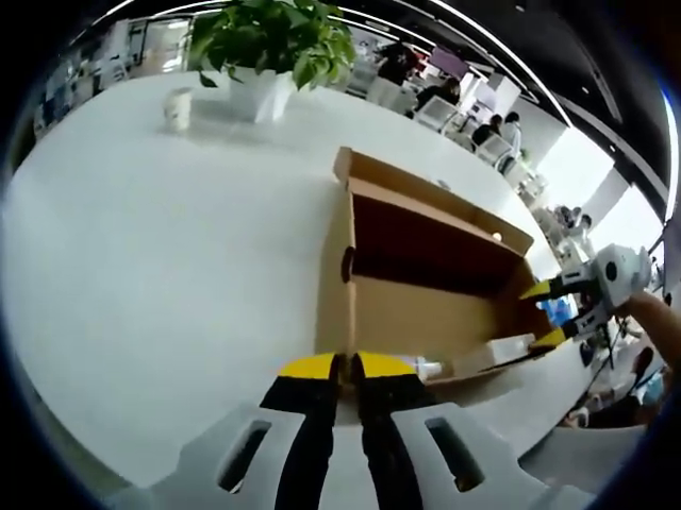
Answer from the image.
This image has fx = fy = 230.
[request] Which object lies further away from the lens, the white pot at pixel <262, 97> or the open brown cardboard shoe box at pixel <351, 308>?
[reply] white pot
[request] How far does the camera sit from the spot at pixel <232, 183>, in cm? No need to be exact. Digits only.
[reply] 28
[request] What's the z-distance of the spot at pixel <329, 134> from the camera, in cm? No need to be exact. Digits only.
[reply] 46
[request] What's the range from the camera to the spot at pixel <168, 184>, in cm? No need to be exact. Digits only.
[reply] 23
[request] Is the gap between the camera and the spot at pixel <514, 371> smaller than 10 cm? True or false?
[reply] False
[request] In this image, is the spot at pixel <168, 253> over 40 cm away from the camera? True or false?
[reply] False
